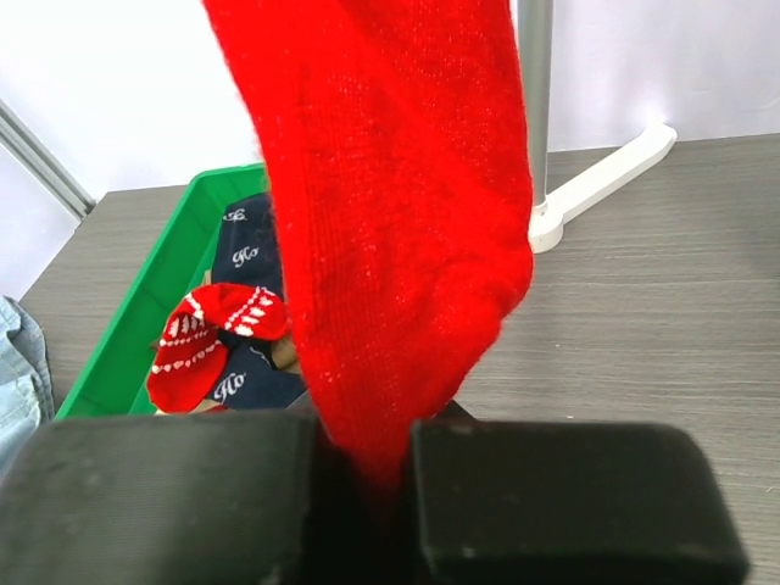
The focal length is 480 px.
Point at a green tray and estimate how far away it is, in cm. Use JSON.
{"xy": [110, 386], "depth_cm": 44.3}
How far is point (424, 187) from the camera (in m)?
0.085
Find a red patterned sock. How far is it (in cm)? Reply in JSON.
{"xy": [188, 366], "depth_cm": 40.2}
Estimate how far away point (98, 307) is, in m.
0.578
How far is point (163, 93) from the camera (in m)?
0.595
